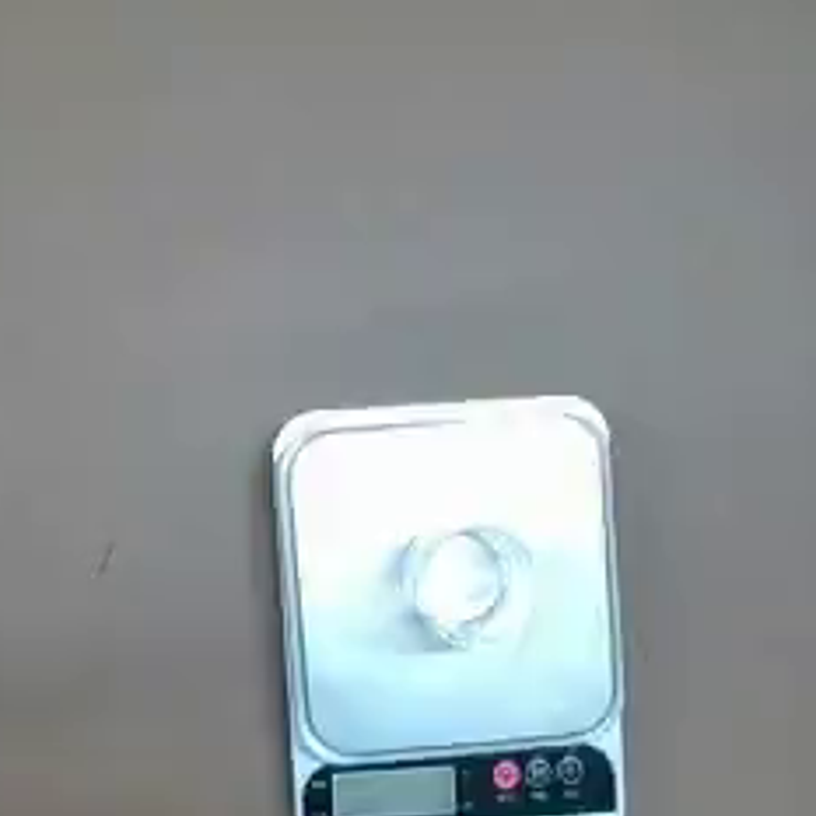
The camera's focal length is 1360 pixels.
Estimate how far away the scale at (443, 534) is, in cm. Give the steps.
True size ≈ 14.4 cm
Edges: (287, 643), (619, 623)
Size in pixels = √((619 - 287)² + (643 - 623)²) = 333 px
Depth = focal length × true size / size in pixels = 1360 × 14.4 / 333 = 58.8 cm
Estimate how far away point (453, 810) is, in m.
0.60
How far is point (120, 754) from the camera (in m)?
0.62
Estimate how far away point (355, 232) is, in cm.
59.9
